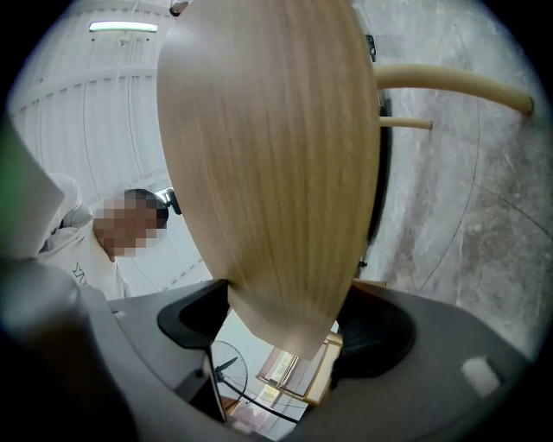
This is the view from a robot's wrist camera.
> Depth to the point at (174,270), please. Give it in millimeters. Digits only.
2015
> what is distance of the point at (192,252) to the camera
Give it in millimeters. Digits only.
2367
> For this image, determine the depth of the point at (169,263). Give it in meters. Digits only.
1.939
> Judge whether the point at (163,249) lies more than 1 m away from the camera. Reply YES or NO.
YES
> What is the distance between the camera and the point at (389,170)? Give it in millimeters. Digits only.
828
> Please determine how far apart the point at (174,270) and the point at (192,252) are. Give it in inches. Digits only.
20.1
